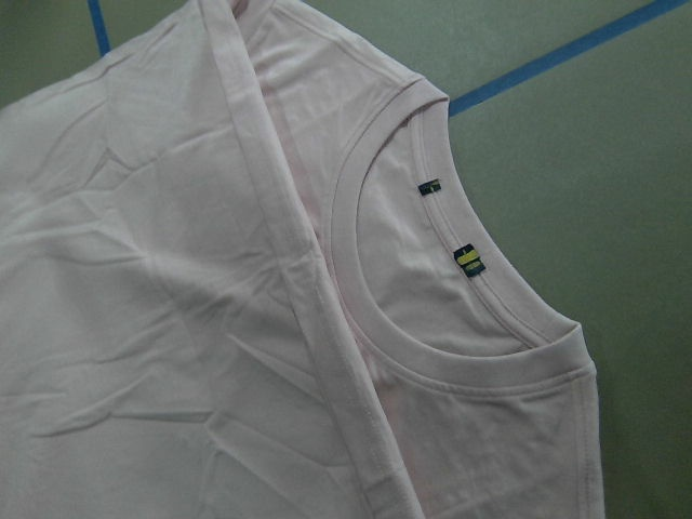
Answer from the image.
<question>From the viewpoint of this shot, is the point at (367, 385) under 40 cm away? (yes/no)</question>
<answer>yes</answer>
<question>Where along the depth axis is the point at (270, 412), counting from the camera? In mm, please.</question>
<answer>289 mm</answer>
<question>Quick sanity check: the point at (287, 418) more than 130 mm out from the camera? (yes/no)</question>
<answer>yes</answer>
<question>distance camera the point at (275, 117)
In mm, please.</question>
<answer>339 mm</answer>
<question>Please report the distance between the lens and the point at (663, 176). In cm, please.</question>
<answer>26 cm</answer>
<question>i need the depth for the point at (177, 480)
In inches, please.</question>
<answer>12 in</answer>
